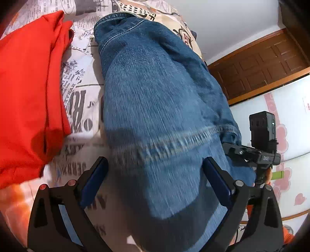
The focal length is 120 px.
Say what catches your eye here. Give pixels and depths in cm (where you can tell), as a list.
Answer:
- white wardrobe [281,124]
- wooden door [262,64]
- newspaper-print cover [81,74]: 12.7 cm
- red garment [29,93]

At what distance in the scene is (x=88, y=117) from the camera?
123 mm

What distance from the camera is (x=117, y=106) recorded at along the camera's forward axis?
0.10 metres

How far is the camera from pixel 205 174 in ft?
0.32

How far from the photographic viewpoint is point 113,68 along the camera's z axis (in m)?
0.10

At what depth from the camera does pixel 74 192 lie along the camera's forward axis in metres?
0.06

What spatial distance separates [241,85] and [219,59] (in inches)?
24.67

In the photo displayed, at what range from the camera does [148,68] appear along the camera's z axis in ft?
0.33

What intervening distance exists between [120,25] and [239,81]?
6.395ft

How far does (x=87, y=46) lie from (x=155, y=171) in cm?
19.7

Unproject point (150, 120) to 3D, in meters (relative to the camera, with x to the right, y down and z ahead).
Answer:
(-0.003, -0.004, 0.091)

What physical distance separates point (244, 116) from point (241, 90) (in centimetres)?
73.1

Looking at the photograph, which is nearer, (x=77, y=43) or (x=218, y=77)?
(x=77, y=43)

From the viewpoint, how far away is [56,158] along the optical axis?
89mm

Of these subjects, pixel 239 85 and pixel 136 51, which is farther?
pixel 239 85

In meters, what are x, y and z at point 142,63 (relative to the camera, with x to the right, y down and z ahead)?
(-0.012, -0.058, 0.102)

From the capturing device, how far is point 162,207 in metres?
0.08

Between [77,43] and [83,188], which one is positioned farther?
[77,43]
